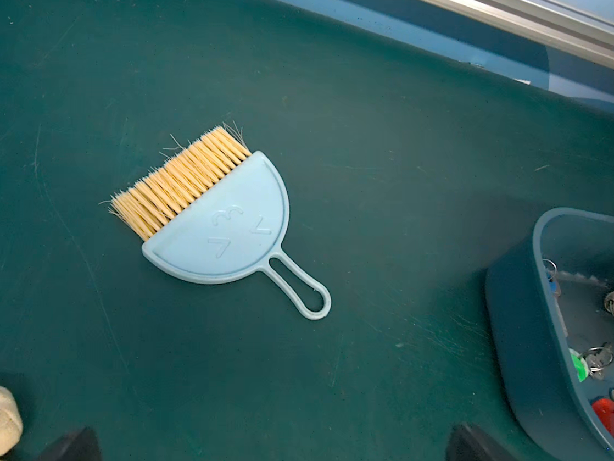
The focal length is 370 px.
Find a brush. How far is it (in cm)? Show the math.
Position in the image: (207, 211)
Endpoints: (186, 280), (288, 204)
Apparent size = sqrt((288 - 186)**2 + (280 - 204)**2) = 127 px
Actual size ~ 9.1 cm
Depth = focal length * actual size / apparent size = 370 * 9.1 / 127 = 26.5 cm
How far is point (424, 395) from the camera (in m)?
0.245
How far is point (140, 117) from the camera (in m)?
0.292
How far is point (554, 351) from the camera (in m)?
0.216
